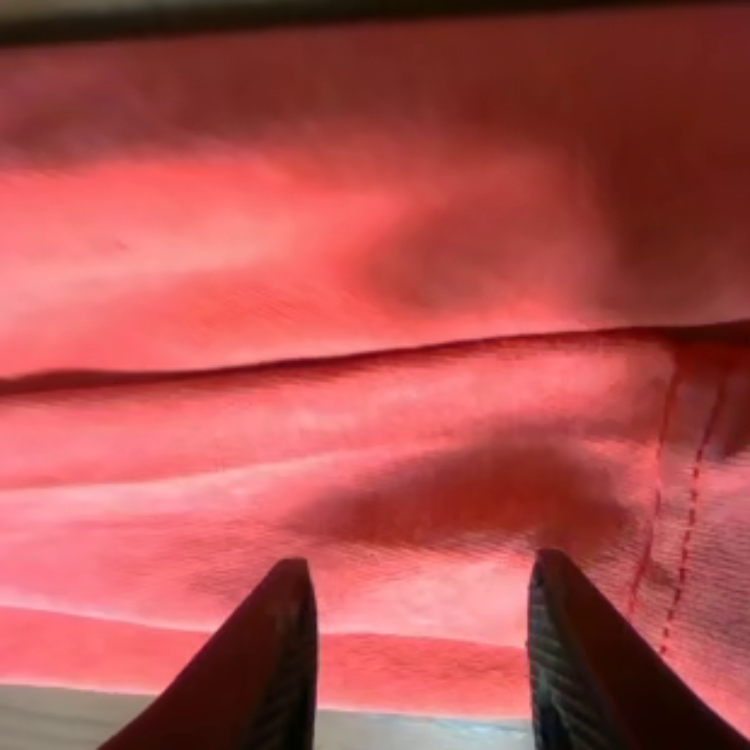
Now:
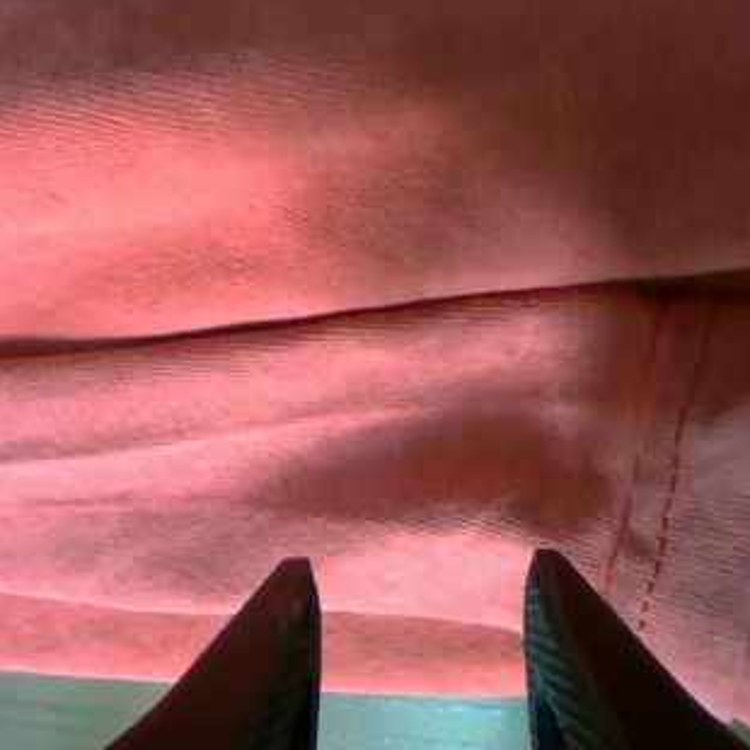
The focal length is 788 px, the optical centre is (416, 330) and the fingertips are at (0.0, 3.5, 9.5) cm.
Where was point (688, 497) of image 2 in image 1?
[706, 530]
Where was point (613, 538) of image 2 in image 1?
[635, 567]
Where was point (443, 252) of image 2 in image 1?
[478, 299]
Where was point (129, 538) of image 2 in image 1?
[171, 560]
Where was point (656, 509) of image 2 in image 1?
[676, 541]
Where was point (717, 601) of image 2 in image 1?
[733, 628]
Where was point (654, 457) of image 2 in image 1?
[674, 492]
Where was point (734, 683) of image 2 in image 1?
out of view
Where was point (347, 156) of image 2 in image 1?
[392, 213]
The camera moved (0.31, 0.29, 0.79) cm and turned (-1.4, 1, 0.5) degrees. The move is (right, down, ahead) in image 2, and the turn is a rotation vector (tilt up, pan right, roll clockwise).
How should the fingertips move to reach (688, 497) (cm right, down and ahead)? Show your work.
Same point in image 1: (706, 530)
Lens distortion: small
With the camera's turn undone = (706, 530) rotated by (1.4, -1, -0.5) degrees = (690, 506)
Parallax in y = 506 - 497 = 9 px, too small to triangulate
Depth by eye ≈ 10.0 cm
Right of the camera = (x - centre x) × depth / focal length = (688 - 416) × 10.0 / 788 = 3.5 cm
Down from the camera = (y - centre y) × depth / focal length = (497 - 330) × 10.0 / 788 = 2.1 cm
From the fingertips = (right, down, depth) - fingertips = (3.5, 2.1, 10.0) - (0.0, 3.5, 9.5) = (3.5, -1.4, 0.5) cm
Would closing now pinch that exact spot? maybe
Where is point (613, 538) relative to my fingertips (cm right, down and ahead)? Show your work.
Same point in image 1: (635, 567)
Lens distortion: small
With the camera's turn undone = (635, 567) rotated by (1.4, -1, -0.5) degrees = (621, 543)
Parallax in x = 621 - 613 = 8 px, too small to triangulate
Depth by eye ≈ 10.5 cm
Right of the camera = (x - centre x) × depth / focal length = (613 - 416) × 10.5 / 788 = 2.6 cm
Down from the camera = (y - centre y) × depth / focal length = (538 - 330) × 10.5 / 788 = 2.8 cm
From the fingertips = (right, down, depth) - fingertips = (2.6, 2.8, 10.5) - (0.0, 3.5, 9.5) = (2.6, -0.7, 1.0) cm
Would closing now pinch that exact spot? maybe
